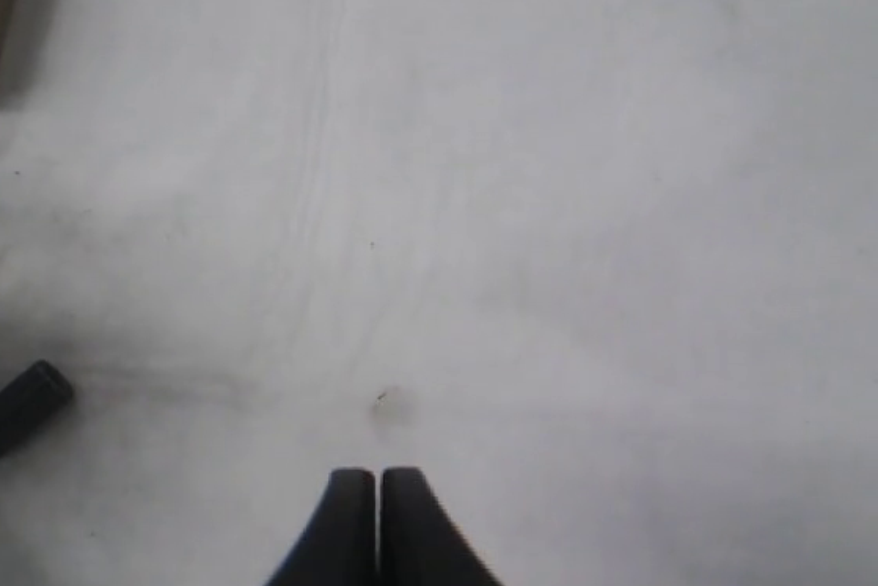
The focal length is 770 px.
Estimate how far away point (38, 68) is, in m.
0.333
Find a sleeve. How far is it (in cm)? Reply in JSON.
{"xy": [19, 407], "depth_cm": 27.0}
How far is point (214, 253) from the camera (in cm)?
29.6
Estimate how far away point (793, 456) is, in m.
0.250
